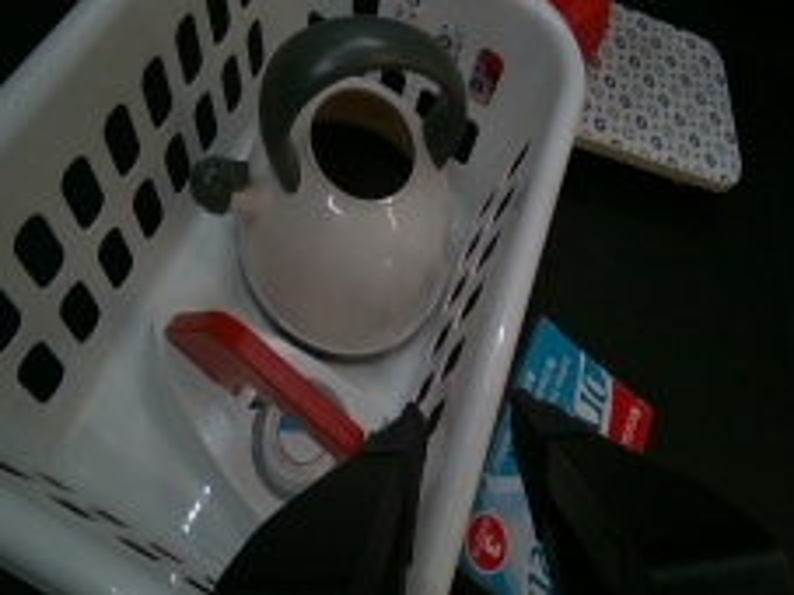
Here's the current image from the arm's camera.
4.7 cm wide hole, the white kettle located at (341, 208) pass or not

No.

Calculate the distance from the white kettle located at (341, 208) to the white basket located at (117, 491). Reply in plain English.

They're about 13.8 cm apart.

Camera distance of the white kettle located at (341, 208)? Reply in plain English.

The white kettle located at (341, 208) sits about 25.3 cm away.

